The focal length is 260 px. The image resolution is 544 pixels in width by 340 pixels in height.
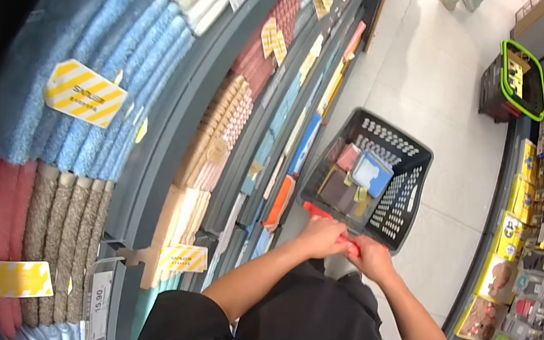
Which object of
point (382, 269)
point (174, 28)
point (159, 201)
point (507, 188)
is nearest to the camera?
point (174, 28)

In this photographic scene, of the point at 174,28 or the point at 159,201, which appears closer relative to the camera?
the point at 174,28

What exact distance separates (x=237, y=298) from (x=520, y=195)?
1.918m

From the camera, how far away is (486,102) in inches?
55.63

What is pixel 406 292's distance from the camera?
0.438 metres

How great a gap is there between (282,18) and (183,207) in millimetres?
361

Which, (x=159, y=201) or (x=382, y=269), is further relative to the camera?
(x=382, y=269)

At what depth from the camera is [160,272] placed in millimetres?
402

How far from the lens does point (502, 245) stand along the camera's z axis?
3.753 ft

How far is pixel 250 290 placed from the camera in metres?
0.419

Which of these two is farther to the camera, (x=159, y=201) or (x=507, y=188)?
(x=507, y=188)

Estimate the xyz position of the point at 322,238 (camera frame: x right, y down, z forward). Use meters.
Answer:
(0.101, 0.138, 0.514)

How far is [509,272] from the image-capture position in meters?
1.132

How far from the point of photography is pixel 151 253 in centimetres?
37.5

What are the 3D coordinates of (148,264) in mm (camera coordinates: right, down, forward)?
(-210, 146, 378)

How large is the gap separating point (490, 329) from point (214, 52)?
7.052 feet

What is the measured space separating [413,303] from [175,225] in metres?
0.469

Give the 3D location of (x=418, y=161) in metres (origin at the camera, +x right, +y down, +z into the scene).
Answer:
(0.668, -0.047, 1.077)

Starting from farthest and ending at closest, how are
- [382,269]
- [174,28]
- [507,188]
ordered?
[507,188] > [382,269] > [174,28]

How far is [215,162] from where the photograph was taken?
463 millimetres

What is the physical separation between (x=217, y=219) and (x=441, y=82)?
1949mm

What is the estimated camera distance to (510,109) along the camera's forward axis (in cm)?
120.3

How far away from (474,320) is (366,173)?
1.270m
